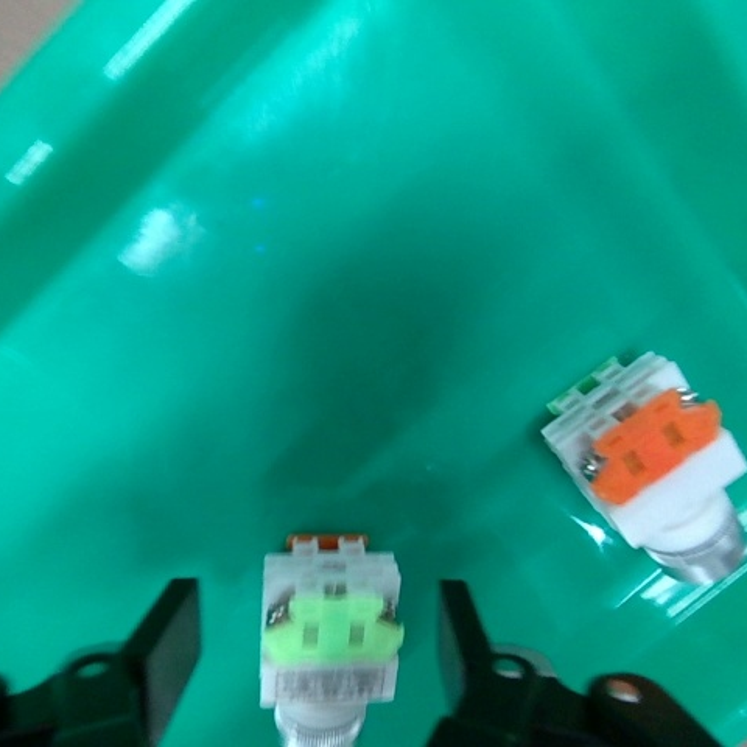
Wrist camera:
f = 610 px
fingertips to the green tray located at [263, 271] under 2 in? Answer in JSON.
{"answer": false}
